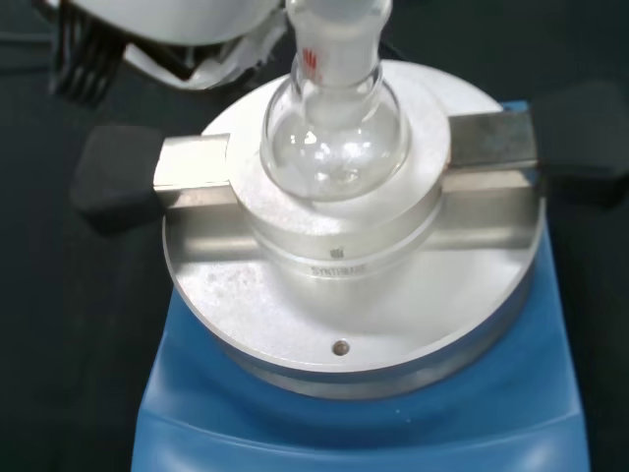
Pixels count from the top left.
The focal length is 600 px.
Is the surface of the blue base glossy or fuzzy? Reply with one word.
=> Glossy
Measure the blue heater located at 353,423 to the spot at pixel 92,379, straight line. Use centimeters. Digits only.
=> 14.1
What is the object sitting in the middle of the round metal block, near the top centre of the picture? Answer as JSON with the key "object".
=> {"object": "round-bottom glass flask"}
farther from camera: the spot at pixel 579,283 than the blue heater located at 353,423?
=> Yep
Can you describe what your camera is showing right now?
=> A clear round-bottom glass flask sits in a round silver metal block with black handles on either side, on top of a blue base against a dark background.
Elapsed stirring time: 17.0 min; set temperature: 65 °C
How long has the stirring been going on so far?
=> 17.0 minutes
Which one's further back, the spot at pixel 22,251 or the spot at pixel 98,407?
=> spot at pixel 22,251
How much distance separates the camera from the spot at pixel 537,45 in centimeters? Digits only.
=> 38.5
